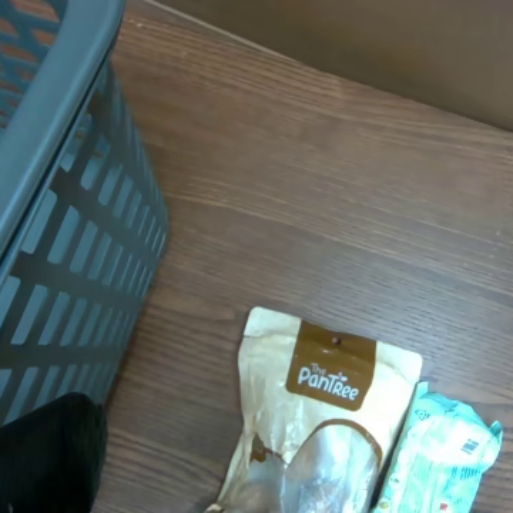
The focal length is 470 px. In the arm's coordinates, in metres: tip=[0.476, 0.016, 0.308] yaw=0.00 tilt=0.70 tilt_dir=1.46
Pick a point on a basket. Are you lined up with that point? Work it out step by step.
Basket: pixel (17, 218)
Spot straight below the gripper: (289, 385)
Gap right in the image ~ -0.086 m
Gap up in the image ~ 0.053 m
Image right, in the arm's axes = (cos(yaw), sin(yaw)) = (cos(0.00), sin(0.00)) = (1.000, 0.000)
Image up, in the arm's axes = (-sin(yaw), cos(yaw)) = (0.000, 1.000)
Move = gap right * image right + gap up * image up = -0.086 * (1.000, 0.000) + 0.053 * (0.000, 1.000) = (-0.086, 0.053) m
Goal = tip + move = (0.476, 0.016) + (-0.086, 0.053) = (0.390, 0.069) m
Length of the move = sqrt((-0.086)**2 + 0.053**2) = 0.101 m
Lined up (within 0.02 m)? 0.101 >= 0.02, so no
